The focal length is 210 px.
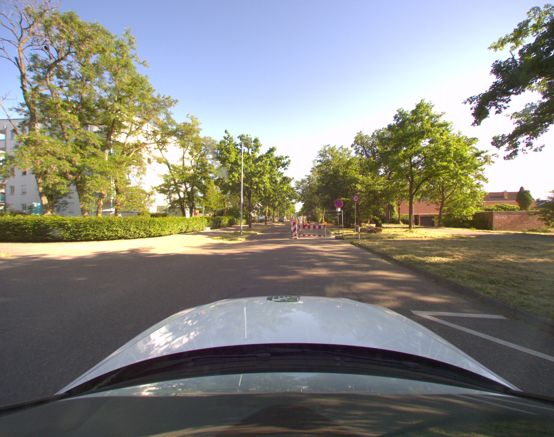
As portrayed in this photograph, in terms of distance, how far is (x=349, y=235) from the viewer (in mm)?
15548

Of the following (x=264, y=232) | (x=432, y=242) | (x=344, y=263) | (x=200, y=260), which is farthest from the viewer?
(x=264, y=232)

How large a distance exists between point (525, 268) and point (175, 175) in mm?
28054

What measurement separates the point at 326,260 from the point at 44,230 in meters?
17.3

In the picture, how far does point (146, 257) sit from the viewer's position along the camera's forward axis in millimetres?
9032

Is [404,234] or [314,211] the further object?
[314,211]

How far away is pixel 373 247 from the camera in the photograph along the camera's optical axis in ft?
31.4

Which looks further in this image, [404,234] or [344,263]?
[404,234]

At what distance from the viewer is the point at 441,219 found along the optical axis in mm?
25680

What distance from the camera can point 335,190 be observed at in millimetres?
23287

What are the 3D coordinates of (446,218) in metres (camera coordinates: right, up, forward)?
(22.04, -0.19, 27.55)

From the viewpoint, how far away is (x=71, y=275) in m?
5.87

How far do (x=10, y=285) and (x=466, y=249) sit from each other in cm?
1424

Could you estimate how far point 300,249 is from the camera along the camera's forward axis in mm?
9815

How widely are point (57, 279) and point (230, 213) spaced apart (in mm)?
33874

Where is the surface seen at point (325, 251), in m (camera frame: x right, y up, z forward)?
(2.04, -1.53, 9.52)

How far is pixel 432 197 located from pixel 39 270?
3547 cm

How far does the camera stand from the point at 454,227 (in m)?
23.9

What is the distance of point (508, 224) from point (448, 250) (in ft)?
79.4

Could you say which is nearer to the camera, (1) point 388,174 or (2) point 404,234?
(2) point 404,234

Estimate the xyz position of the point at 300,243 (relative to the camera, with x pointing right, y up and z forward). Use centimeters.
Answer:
(114, -154, 1212)

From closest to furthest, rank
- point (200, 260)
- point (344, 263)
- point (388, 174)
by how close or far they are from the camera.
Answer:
point (344, 263), point (200, 260), point (388, 174)

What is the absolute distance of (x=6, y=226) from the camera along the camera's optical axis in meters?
13.3
